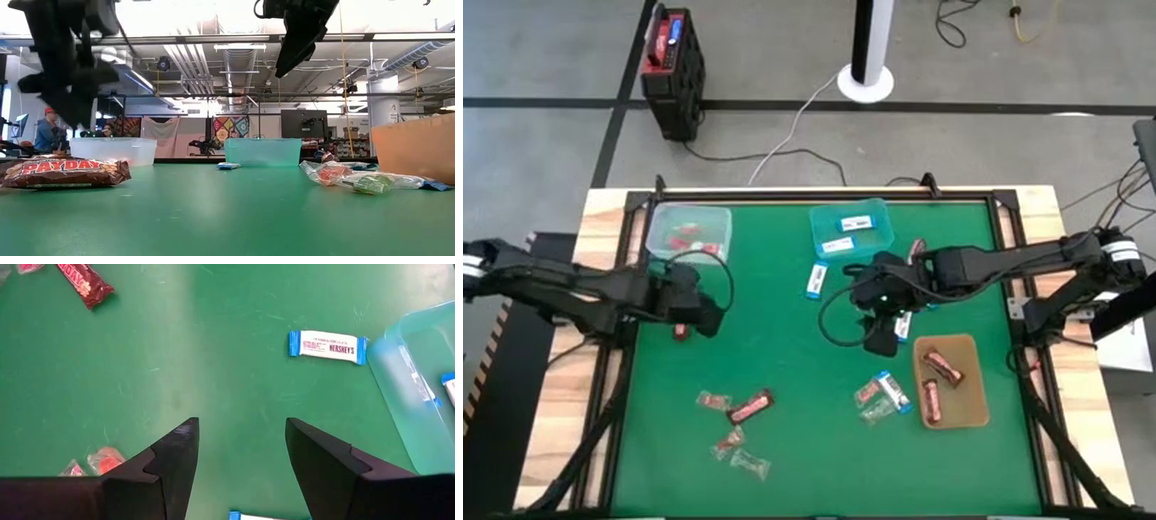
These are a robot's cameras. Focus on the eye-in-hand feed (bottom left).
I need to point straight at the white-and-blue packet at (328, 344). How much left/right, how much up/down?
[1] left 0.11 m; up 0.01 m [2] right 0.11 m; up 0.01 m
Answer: [2] right 0.11 m; up 0.01 m
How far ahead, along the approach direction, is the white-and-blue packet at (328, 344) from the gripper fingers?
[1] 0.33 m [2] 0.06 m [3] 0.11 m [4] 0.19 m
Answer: [4] 0.19 m
